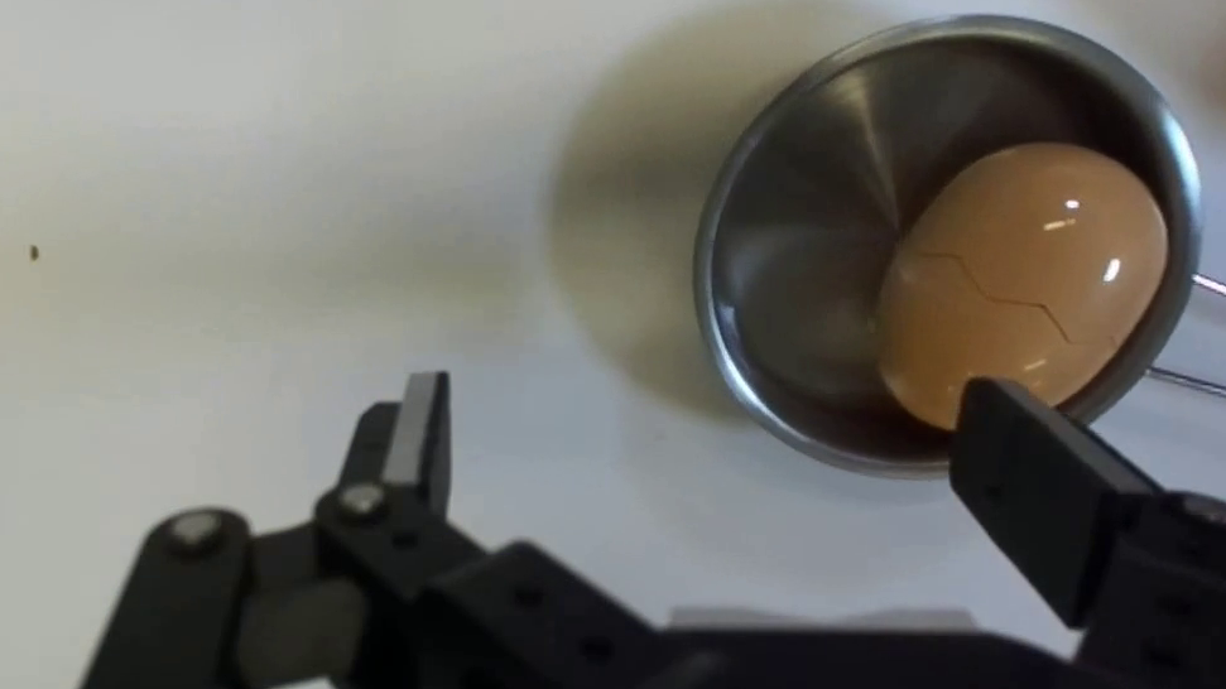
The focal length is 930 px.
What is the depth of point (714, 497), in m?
0.240
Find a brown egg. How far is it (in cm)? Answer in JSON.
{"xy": [1025, 269], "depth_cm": 17.3}
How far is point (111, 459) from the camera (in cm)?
25.5
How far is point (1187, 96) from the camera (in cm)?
19.9
